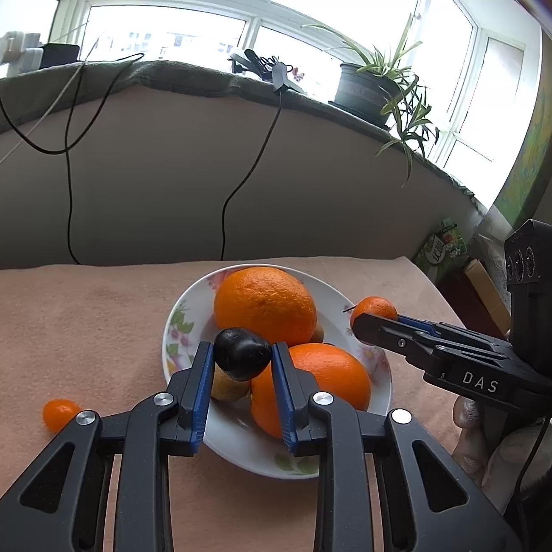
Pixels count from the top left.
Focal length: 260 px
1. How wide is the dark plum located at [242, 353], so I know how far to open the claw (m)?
0.027 m
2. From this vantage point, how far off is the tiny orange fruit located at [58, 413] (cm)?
11.1 cm
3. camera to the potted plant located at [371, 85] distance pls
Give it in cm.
34.8 cm
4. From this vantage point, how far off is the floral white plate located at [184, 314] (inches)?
7.1 in
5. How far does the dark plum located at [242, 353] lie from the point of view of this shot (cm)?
11.0 cm
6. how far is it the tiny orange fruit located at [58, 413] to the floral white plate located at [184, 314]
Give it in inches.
4.4 in
